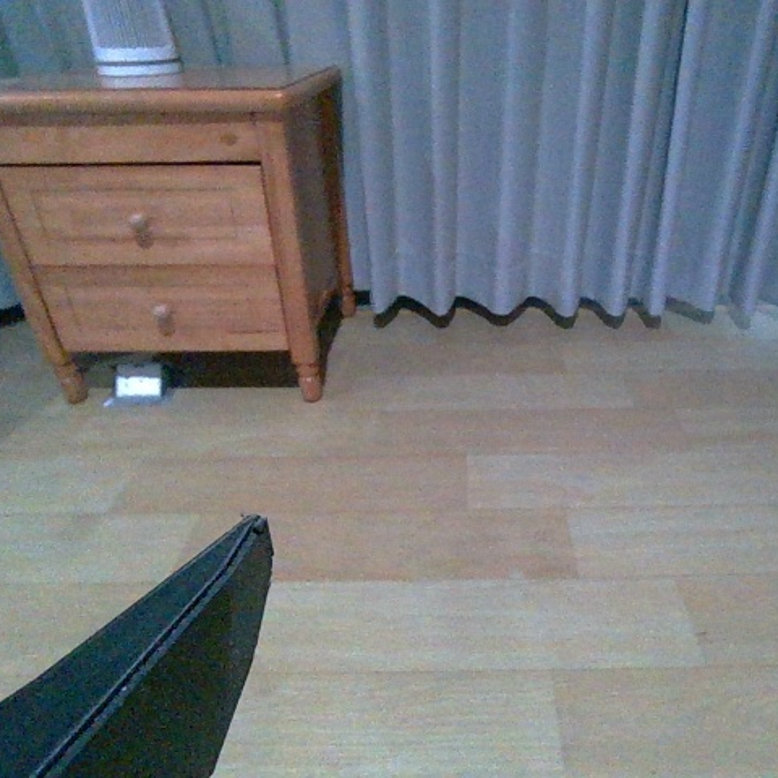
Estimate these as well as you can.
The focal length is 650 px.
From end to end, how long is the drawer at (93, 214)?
14.4 inches

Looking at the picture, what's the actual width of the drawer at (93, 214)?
5.7 inches

